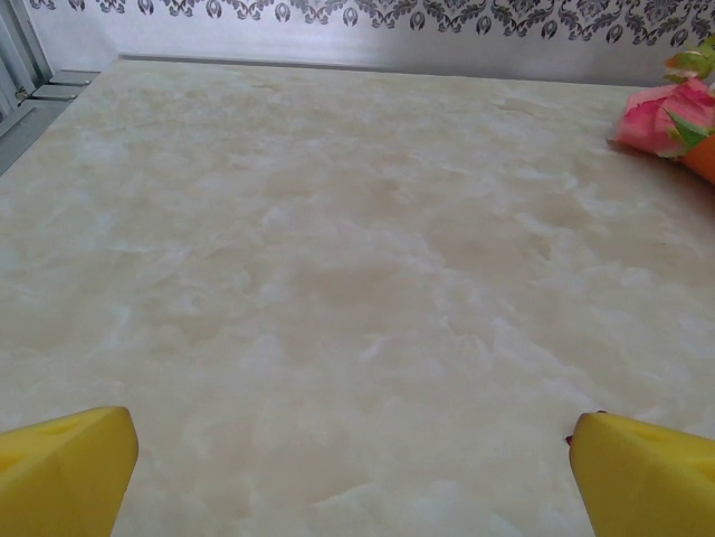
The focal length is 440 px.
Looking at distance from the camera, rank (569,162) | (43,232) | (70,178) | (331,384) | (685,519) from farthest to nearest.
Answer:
(569,162) → (70,178) → (43,232) → (331,384) → (685,519)

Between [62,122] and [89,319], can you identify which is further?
[62,122]

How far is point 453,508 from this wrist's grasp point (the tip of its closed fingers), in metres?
0.084

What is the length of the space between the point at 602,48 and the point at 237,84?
0.336 metres

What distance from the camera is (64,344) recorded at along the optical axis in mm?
192

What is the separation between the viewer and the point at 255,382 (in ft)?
0.601

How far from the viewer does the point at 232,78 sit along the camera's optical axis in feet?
1.260

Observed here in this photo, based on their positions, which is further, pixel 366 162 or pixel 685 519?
pixel 366 162

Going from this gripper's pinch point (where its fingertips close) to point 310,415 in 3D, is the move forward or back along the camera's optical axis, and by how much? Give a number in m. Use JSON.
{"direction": "forward", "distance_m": 0.080}

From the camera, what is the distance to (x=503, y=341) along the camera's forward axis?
0.204 m

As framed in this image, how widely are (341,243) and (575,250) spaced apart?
0.134 metres

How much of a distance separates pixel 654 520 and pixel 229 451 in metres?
0.134

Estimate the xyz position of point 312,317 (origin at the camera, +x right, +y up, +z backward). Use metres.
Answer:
(-0.018, -0.021, -0.209)

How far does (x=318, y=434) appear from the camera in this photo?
0.554 feet

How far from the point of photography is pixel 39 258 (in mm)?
226

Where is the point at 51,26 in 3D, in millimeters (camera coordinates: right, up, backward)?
(-271, 223, -395)

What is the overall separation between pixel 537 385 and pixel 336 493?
3.80 inches

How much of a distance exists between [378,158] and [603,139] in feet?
0.605

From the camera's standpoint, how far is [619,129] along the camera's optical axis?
0.325 meters

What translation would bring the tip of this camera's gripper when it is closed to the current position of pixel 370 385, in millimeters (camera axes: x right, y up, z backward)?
(8, -13, -91)

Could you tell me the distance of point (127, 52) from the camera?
1.343 ft

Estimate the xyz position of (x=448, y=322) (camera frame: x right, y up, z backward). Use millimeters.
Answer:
(47, -24, -210)

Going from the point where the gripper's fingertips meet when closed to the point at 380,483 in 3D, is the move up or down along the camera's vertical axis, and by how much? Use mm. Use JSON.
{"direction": "down", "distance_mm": 42}

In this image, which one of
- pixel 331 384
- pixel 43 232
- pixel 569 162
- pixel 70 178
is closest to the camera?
pixel 331 384

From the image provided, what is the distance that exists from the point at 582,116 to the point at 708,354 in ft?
0.773

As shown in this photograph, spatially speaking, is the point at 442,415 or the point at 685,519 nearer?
the point at 685,519

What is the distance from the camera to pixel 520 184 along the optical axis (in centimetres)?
29.4
